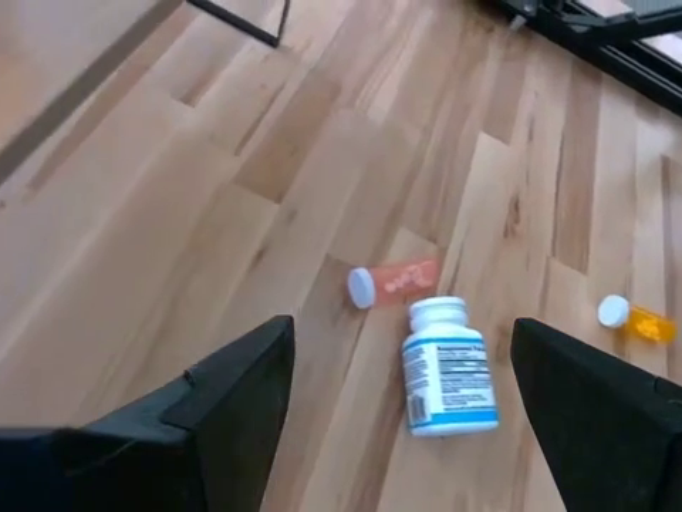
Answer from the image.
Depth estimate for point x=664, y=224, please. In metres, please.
Estimated at 0.455 m.
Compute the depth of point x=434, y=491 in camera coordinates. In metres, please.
0.280 m, roughly.
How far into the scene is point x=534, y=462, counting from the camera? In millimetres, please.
It's about 306 mm away.
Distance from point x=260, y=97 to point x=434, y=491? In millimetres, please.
Best guess: 314 mm.
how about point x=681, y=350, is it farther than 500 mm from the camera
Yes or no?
No.
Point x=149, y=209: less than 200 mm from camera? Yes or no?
No.
